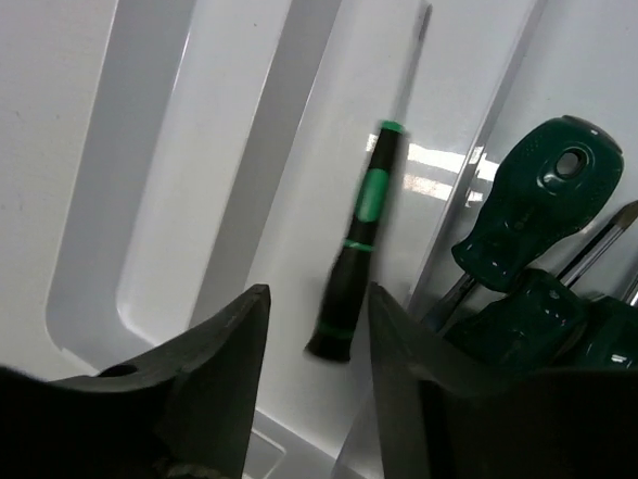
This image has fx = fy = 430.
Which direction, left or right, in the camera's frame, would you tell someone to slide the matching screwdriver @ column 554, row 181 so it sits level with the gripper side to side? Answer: left
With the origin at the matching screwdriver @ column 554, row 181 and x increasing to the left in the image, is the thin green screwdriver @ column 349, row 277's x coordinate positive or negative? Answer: positive
